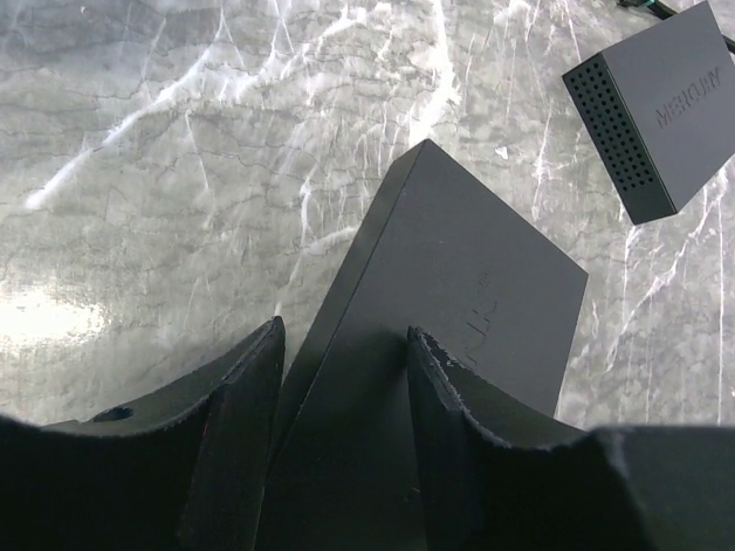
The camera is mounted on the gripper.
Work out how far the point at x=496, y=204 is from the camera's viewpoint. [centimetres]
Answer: 18.5 centimetres.
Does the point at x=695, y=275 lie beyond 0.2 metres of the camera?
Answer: Yes.
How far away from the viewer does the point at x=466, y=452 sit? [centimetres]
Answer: 6.3 centimetres.
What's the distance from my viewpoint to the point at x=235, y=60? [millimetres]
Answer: 167 millimetres.
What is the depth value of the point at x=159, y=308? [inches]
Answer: 5.5 inches.
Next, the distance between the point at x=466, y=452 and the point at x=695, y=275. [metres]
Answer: 0.314 metres.
